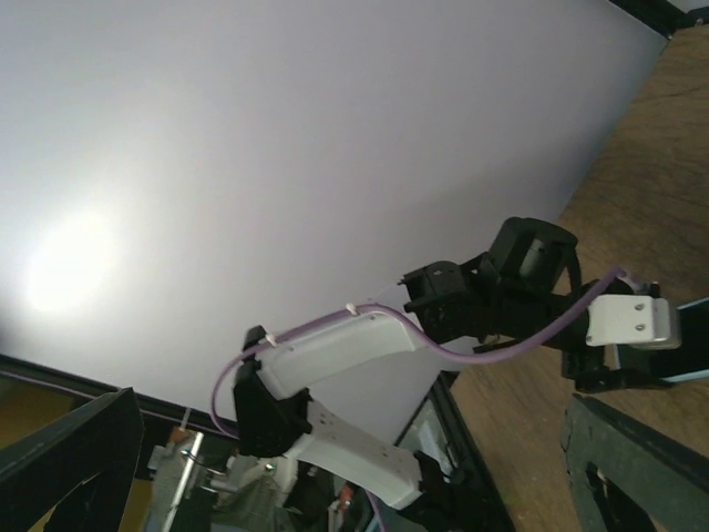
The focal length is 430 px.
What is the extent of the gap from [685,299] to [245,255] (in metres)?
0.640

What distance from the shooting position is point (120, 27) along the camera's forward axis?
2.017 feet

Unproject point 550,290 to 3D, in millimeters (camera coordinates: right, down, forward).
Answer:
(199, 25, 433)

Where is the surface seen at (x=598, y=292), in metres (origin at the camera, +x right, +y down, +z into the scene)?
(0.251, 0.027, 0.438)

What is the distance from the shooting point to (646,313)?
394 millimetres

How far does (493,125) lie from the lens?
735 millimetres

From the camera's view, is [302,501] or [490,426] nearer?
[490,426]

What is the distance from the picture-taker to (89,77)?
0.635m

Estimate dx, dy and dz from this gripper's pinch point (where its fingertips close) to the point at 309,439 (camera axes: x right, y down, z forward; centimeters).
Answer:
(-5.2, 16.9, 41.0)

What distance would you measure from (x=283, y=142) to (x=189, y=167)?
158 millimetres

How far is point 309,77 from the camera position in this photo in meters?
0.673

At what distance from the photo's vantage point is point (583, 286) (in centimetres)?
47.5

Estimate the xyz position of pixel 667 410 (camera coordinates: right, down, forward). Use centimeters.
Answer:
(33.5, 15.4, 45.5)

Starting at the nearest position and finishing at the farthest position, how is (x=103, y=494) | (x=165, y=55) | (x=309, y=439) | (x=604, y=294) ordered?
(x=103, y=494)
(x=604, y=294)
(x=309, y=439)
(x=165, y=55)

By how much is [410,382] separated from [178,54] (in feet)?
2.438

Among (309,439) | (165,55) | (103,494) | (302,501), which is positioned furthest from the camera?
(302,501)

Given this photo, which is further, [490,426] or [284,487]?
[284,487]

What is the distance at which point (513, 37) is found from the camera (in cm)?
68.4

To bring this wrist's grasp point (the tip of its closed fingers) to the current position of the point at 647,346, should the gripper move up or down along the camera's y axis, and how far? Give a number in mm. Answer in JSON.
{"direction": "down", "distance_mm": 44}

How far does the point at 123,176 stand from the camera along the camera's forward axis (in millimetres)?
697

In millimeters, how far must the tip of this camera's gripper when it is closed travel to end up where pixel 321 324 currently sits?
369

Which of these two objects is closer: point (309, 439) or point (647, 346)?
point (647, 346)

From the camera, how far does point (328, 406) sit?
933 mm

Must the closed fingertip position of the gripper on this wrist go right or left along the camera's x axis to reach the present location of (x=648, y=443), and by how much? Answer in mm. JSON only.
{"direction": "right", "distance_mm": 47}

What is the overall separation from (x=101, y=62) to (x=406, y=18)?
46.0 cm

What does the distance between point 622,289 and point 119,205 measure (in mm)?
733

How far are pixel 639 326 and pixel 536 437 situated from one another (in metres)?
0.280
